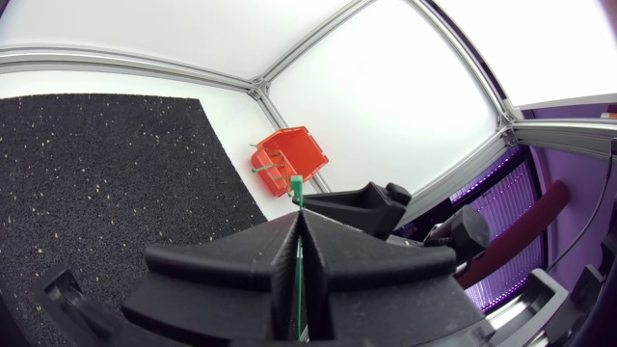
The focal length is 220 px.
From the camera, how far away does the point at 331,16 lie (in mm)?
706

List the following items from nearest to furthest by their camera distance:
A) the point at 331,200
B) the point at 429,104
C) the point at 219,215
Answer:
the point at 331,200, the point at 219,215, the point at 429,104

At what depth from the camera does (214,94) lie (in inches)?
24.72

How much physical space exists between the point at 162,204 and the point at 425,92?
81.3 cm

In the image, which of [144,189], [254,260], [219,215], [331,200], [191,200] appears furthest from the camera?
[219,215]

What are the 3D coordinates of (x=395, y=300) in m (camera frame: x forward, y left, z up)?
(0.032, -0.018, -0.027)

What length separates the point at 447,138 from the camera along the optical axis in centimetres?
64.4

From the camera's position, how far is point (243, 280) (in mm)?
36

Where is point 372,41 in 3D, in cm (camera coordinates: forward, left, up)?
(69.7, -27.0, 42.6)

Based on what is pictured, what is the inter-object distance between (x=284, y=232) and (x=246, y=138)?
593 millimetres

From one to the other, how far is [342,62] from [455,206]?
88.29 inches

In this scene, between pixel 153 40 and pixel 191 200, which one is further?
pixel 153 40

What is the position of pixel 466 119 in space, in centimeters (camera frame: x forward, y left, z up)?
(60.7, -59.5, 13.6)

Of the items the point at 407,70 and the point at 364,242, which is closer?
the point at 364,242

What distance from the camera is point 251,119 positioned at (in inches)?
28.91

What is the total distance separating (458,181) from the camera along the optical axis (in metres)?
0.615

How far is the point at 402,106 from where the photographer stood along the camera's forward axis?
69.4 centimetres

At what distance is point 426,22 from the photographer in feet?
1.986

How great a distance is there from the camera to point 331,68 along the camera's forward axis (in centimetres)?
76.9

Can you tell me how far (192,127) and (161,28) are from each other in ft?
0.854

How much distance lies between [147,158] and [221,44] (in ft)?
1.369

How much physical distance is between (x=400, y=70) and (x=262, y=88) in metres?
0.536
